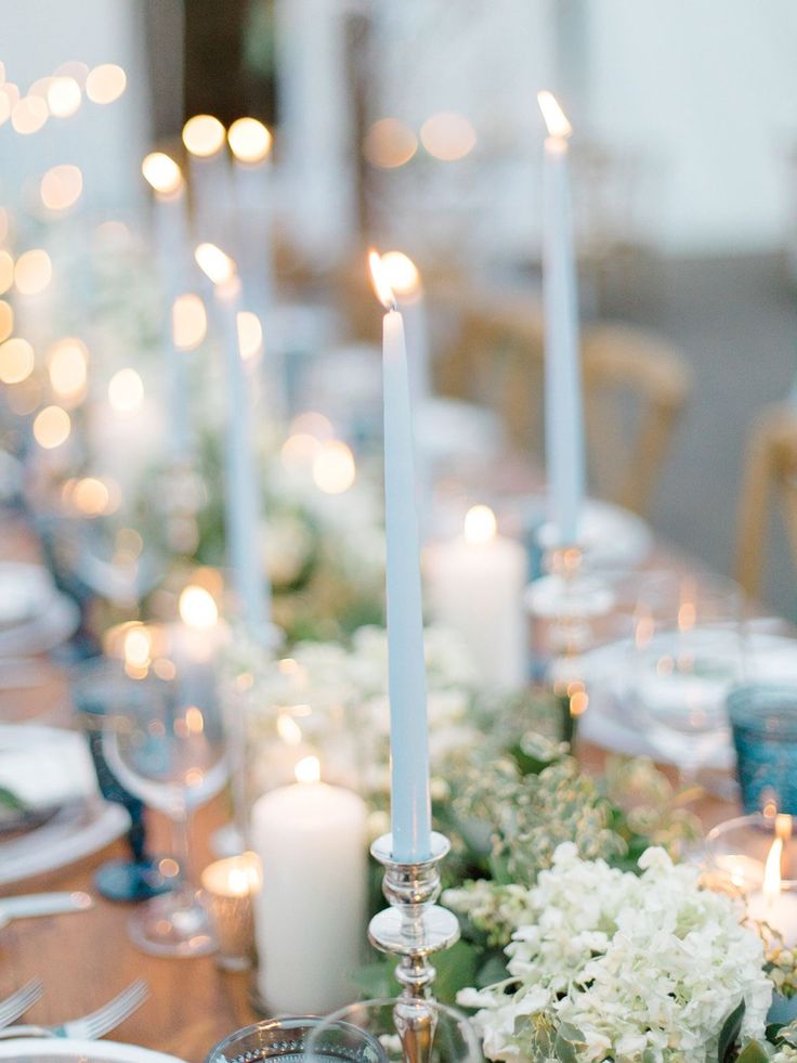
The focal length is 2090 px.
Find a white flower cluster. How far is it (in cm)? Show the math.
Position in the image: (344, 703)
Edges: (245, 712), (472, 690)
Size in pixels = √((472 − 245)² + (712 − 690)²) = 228 px
True size ≈ 15.0 cm
Depth = focal length × true size / size in pixels = 2090 × 15.0 / 228 = 137.5 cm
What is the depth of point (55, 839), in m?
1.479
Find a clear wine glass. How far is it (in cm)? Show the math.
Position in the image: (171, 777)
Edges: (165, 634), (174, 953)
Size in pixels = √((174 − 165)² + (953 − 634)²) = 319 px
True size ≈ 20.9 cm
Depth = focal length × true size / size in pixels = 2090 × 20.9 / 319 = 136.9 cm
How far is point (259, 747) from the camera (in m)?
1.329
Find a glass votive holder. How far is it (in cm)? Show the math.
Position in the image: (232, 908)
Edges: (231, 856), (234, 970)
Size in pixels = √((234 − 231)² + (970 − 856)²) = 114 px
True size ≈ 7.2 cm
Depth = focal length × true size / size in pixels = 2090 × 7.2 / 114 = 132.0 cm
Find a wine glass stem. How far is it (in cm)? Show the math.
Position in the image: (182, 843)
Edges: (179, 791), (186, 898)
Size in pixels = √((186 − 179)² + (898 − 791)²) = 107 px
True size ≈ 7.1 cm
Depth = focal length × true size / size in pixels = 2090 × 7.1 / 107 = 138.7 cm
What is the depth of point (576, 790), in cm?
125.4
